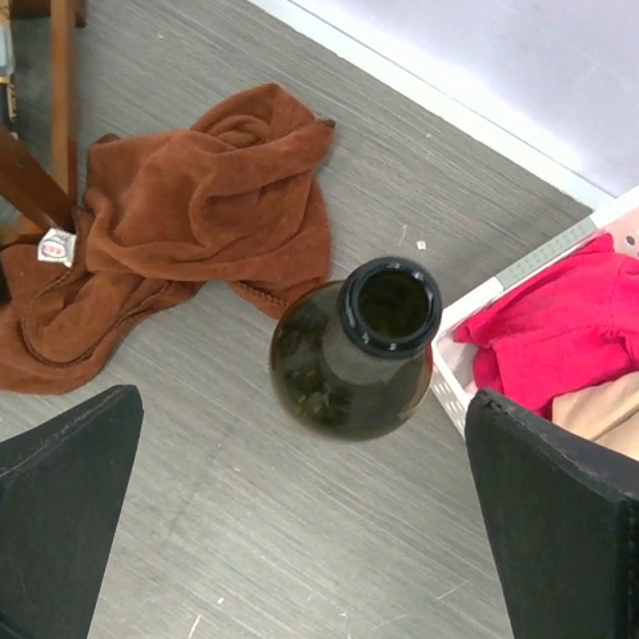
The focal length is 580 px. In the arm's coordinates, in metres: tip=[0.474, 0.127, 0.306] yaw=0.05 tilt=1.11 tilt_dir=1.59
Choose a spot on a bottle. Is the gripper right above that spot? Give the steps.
Bottle: pixel (353, 333)
Where the gripper would land: (279, 441)
Gap right in the picture ≈ 0.015 m
Gap up in the picture ≈ 0.017 m
Picture right, in the arm's axes = (cos(yaw), sin(yaw)) = (cos(0.05), sin(0.05)) = (0.999, 0.050)
Picture up, in the arm's axes = (-sin(yaw), cos(yaw)) = (-0.050, 0.999)
Move = gap right × picture right + gap up × picture up = 0.015 × (0.999, 0.050) + 0.017 × (-0.050, 0.999) = (0.014, 0.018) m
Goal = tip + move = (0.474, 0.127) + (0.014, 0.018) = (0.488, 0.145) m
Length of the move = √(0.014² + 0.018²) = 0.023 m
Lined up (within 0.02 m)? 0.023 ≥ 0.02, so no
